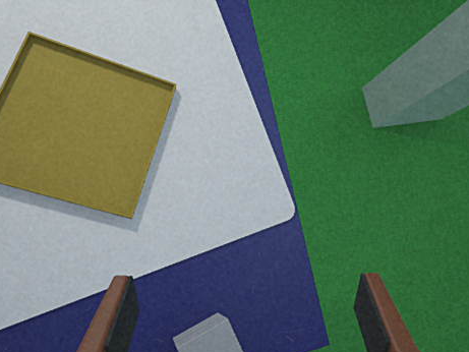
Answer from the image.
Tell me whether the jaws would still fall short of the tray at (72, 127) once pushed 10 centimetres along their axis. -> yes
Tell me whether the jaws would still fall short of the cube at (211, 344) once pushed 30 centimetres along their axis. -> no
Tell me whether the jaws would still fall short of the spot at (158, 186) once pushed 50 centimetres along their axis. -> no
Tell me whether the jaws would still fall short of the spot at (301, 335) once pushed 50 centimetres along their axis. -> no
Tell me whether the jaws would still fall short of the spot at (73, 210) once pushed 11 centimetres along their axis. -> yes
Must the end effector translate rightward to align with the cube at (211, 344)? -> no
